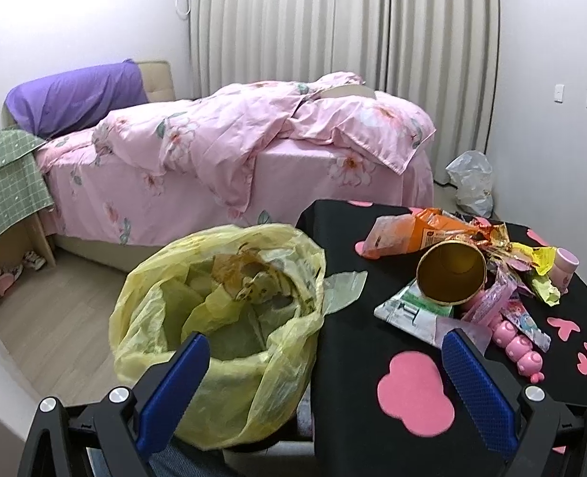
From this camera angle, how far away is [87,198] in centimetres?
100.1

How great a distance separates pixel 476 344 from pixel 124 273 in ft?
4.520

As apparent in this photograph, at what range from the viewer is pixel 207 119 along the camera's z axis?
0.647 metres

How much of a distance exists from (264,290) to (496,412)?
0.326 m

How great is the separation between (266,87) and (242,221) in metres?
0.393

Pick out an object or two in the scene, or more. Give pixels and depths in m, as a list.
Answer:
- orange bag (422, 233): 0.314 m
- yellow trash bag (233, 327): 0.387 m
- white plastic bag (471, 181): 1.614 m

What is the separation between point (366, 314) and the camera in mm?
295

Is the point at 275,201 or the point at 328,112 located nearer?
the point at 328,112

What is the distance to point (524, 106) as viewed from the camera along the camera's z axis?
119.8 cm

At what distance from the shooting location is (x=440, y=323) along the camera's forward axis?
237 millimetres

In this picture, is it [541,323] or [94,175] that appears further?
[94,175]

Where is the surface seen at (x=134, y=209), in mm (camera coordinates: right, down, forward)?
(-567, -110, 920)

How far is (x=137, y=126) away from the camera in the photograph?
0.714 m

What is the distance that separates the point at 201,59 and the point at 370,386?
301.3 centimetres

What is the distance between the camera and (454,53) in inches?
65.96

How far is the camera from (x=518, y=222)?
4.220 ft

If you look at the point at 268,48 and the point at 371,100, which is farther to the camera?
the point at 268,48

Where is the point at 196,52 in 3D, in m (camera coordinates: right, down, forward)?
(-1.006, -1.852, 2.348)
